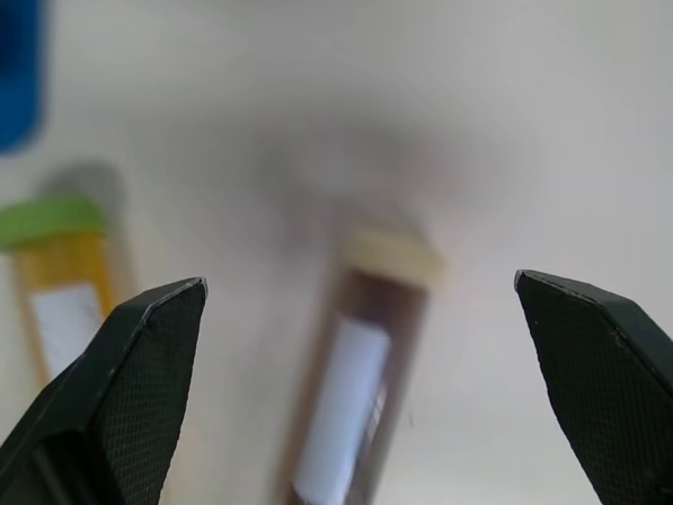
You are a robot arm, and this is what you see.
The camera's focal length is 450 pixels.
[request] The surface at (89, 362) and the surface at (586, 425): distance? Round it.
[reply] Just about 8cm.
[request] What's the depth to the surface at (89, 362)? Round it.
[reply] Approximately 6cm.
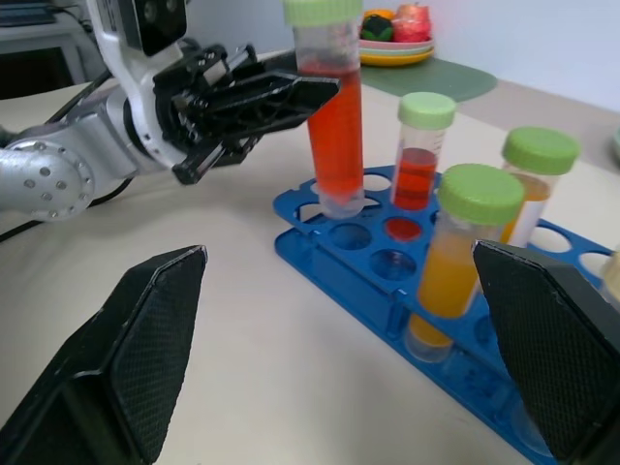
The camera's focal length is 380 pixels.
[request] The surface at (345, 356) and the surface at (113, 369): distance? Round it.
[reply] Just about 19cm.
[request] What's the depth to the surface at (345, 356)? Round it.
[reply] Approximately 23cm.
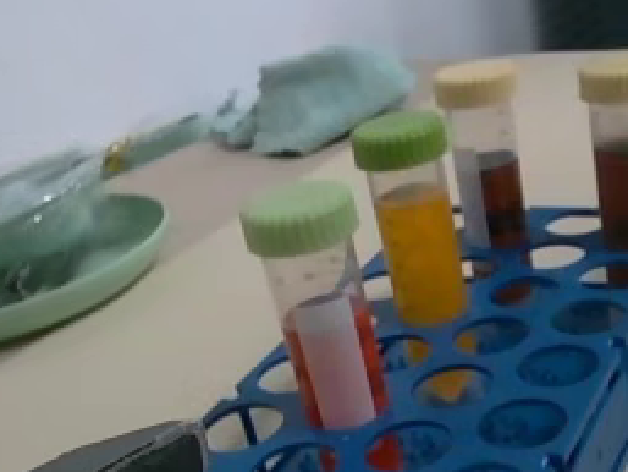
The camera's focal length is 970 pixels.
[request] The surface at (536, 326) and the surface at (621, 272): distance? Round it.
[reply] Just about 6cm.
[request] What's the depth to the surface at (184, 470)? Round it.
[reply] Approximately 10cm.
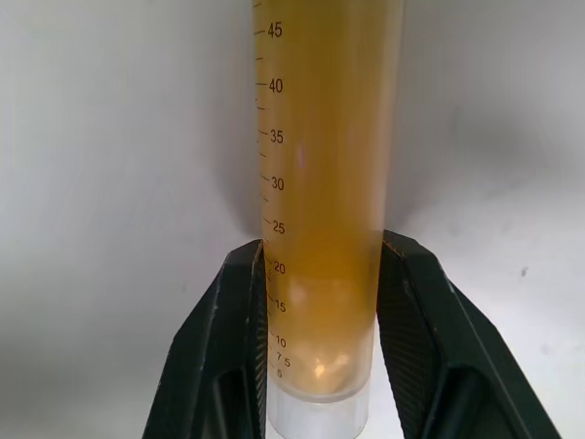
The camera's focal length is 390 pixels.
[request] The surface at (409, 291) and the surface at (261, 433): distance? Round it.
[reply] Just about 4cm.
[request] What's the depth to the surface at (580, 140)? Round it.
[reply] Approximately 10cm.
